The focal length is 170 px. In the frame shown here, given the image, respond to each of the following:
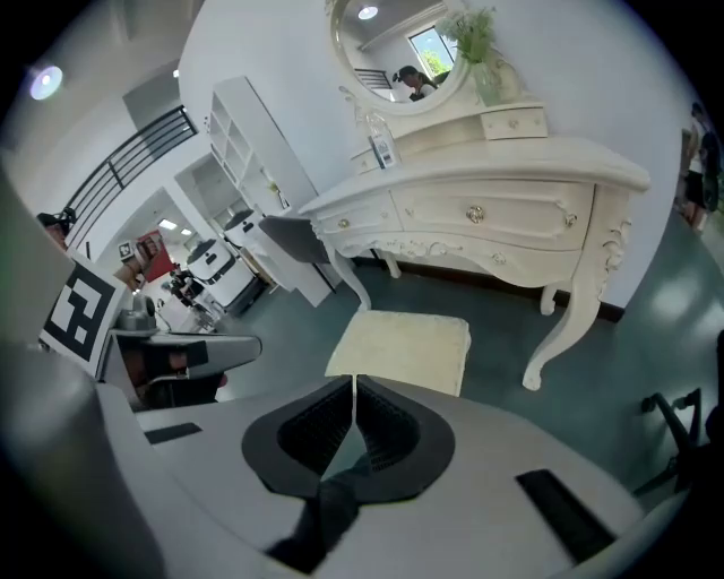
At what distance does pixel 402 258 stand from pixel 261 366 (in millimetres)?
1410

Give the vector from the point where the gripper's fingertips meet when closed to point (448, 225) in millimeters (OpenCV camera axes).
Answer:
(202, -196, 228)

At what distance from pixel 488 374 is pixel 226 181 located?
232.83 inches

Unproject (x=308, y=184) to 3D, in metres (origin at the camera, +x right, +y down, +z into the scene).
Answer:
(-0.384, -0.812, 1.154)

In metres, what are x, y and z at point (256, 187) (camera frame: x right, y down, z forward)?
(-1.062, -1.082, 1.459)

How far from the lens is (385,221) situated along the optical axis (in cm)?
46.0

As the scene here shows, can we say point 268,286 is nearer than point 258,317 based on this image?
No

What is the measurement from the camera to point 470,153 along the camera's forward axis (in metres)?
0.26

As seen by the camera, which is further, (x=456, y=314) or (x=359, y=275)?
(x=359, y=275)

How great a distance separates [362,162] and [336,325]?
996 millimetres

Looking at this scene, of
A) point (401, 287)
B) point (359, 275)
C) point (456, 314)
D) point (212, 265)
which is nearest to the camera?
point (456, 314)

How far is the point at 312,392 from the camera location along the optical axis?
8.3 centimetres

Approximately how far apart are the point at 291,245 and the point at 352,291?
23.78 inches

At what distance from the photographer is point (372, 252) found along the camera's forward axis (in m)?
1.28

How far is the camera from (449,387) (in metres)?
0.31

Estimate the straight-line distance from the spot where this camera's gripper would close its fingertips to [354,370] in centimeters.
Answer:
36.6

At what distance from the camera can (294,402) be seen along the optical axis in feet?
0.24

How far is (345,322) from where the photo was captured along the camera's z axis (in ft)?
3.88

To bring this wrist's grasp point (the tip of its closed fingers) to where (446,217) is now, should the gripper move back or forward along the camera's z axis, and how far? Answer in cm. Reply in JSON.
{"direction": "forward", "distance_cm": 21.7}

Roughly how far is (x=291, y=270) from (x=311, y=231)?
1.693 feet

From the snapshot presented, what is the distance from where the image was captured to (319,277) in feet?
4.58

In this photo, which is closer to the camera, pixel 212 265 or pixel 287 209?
pixel 287 209

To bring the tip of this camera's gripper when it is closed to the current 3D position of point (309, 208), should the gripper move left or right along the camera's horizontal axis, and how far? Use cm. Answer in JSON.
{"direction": "left", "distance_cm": 18.2}

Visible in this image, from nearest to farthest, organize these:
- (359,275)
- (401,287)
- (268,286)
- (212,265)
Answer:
(401,287)
(359,275)
(212,265)
(268,286)

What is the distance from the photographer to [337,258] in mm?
840

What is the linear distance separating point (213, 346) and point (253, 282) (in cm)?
260.0

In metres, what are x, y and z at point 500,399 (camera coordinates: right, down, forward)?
(0.565, 0.432, 0.498)
